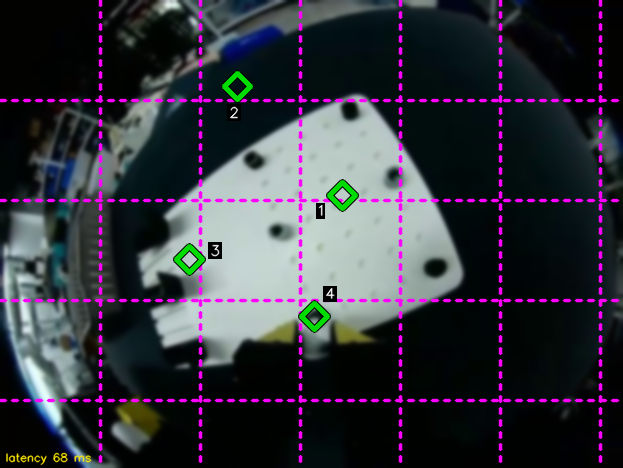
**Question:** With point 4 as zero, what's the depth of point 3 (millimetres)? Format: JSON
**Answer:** {"estimate_mm": 39}

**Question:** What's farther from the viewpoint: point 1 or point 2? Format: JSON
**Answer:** {"estimate": "point 2"}

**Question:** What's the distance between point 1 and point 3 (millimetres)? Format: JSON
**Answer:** {"estimate_mm": 142}

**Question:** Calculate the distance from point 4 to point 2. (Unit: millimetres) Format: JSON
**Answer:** {"estimate_mm": 249}

